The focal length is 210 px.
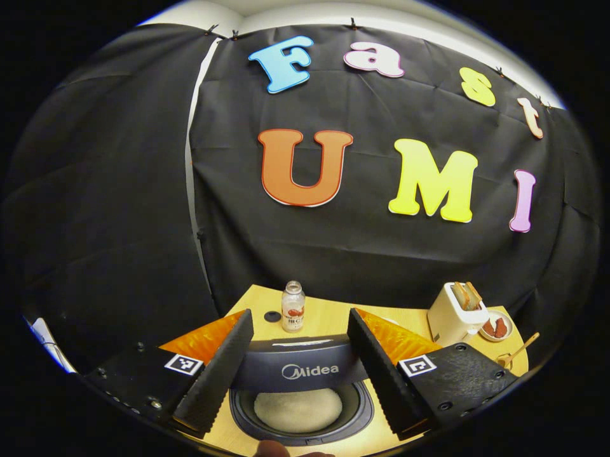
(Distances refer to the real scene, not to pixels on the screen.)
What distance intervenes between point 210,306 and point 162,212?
55.8 cm

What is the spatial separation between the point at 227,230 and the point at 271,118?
1.665 ft

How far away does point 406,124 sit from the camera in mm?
530

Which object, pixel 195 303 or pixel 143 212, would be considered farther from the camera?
pixel 195 303

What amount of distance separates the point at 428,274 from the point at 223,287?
0.866 m

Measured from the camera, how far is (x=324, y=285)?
0.733 m

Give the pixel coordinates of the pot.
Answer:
(347, 422)

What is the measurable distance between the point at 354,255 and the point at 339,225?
0.131 m

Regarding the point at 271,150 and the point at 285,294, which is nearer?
the point at 285,294

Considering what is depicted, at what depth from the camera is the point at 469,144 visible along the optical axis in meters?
0.483

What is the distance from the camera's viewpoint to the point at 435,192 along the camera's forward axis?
1.905 feet

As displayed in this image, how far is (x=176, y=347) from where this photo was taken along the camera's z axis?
7.6 cm

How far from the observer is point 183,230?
68.1 cm

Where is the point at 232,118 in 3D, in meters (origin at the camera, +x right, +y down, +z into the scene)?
(-0.270, -0.464, 0.615)

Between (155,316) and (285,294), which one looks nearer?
(285,294)

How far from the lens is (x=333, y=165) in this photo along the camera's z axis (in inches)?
24.74

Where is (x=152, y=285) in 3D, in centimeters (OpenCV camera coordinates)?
(-55.8, 23.2, 55.9)

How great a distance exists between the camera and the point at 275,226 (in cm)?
71.4
